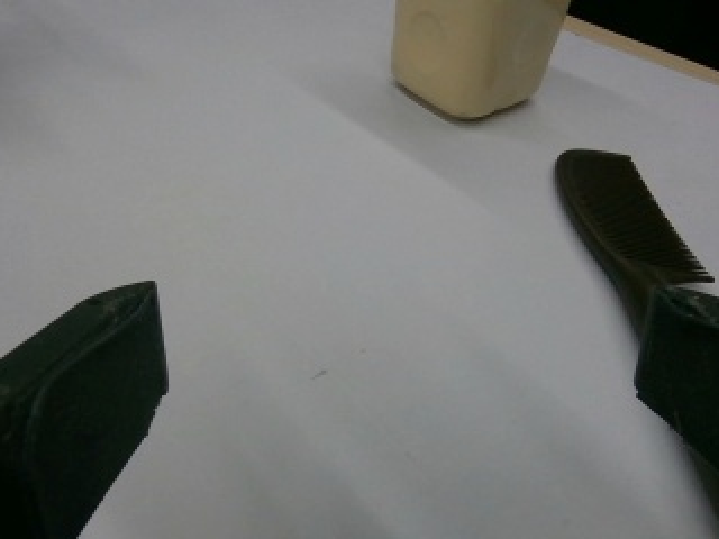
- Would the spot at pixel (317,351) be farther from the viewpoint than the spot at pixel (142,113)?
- no
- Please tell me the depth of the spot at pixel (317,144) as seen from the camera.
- Close to 27.9 centimeters.
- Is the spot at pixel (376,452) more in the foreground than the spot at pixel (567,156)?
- yes
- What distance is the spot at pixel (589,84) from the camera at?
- Looks like 35.0 centimeters.
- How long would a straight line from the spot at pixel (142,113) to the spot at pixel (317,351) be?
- Best guess: 20.2 centimeters.
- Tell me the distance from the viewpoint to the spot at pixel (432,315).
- The camera is 19.9 centimeters from the spot at pixel (432,315).
